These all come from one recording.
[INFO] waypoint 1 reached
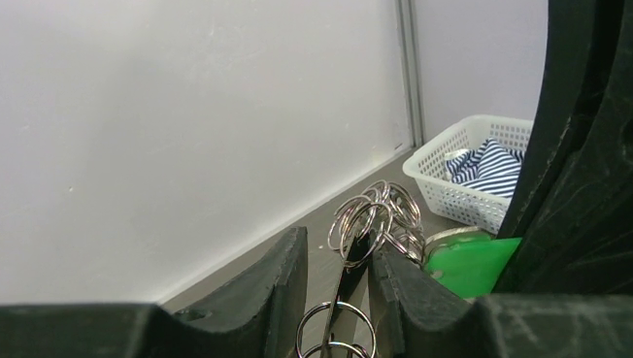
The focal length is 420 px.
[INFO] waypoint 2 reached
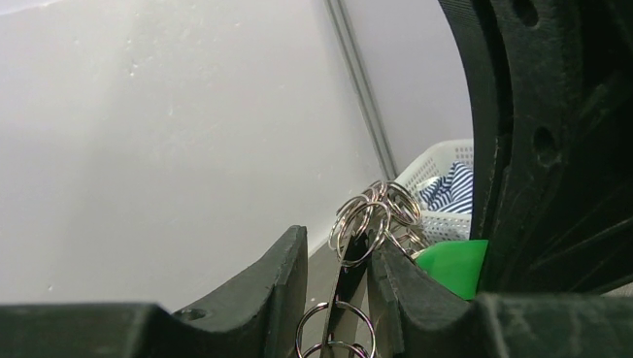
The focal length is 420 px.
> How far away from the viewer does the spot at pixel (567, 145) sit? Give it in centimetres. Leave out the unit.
9.2
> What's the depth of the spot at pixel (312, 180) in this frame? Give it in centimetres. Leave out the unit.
91.0
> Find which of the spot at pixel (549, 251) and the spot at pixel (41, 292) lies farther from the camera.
spot at pixel (41, 292)
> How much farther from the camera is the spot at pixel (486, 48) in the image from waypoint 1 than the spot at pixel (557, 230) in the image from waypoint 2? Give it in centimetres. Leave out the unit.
68.1
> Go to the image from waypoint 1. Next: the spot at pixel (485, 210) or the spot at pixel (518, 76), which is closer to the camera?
spot at pixel (485, 210)
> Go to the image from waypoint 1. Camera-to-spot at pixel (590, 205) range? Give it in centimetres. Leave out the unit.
9.2
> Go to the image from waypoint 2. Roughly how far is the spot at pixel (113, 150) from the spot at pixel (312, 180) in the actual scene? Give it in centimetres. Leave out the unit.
39.6
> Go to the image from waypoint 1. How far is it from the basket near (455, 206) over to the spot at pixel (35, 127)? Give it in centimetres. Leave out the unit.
62.5
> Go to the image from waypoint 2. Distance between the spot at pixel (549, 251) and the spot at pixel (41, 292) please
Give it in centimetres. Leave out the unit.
68.5
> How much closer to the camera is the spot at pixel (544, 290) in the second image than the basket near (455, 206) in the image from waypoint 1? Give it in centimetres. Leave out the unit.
56.1
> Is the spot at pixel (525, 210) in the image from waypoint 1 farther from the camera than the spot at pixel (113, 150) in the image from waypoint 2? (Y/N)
N.
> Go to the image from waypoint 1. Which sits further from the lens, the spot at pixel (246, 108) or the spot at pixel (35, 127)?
spot at pixel (246, 108)
